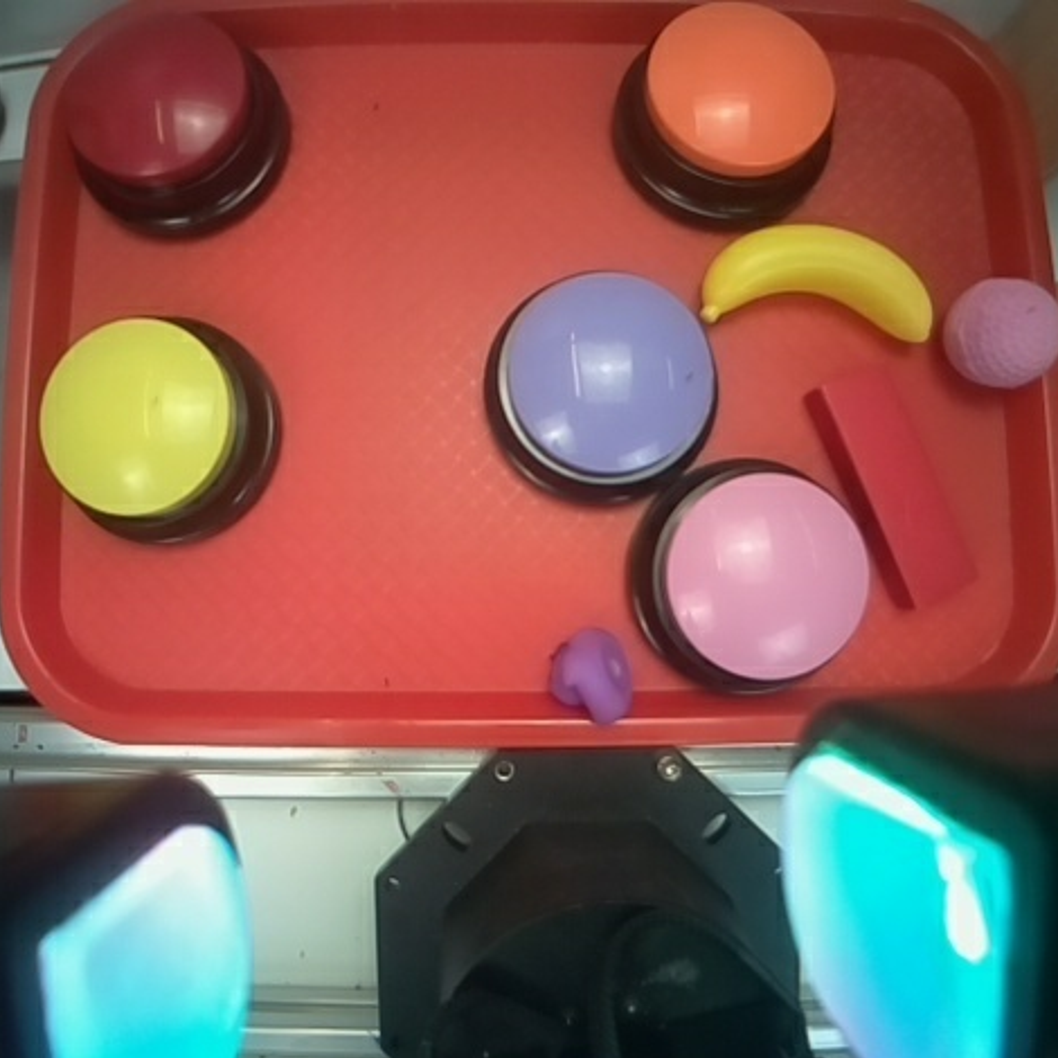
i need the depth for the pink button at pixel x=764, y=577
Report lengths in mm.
Estimated at 253 mm.
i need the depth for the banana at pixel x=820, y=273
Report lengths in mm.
Estimated at 270 mm.
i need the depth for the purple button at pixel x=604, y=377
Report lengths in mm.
Estimated at 254 mm.
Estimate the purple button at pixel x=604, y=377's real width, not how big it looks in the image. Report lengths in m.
roughly 0.078 m
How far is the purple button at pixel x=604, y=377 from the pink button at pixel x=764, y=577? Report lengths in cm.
My estimate is 8.8 cm.
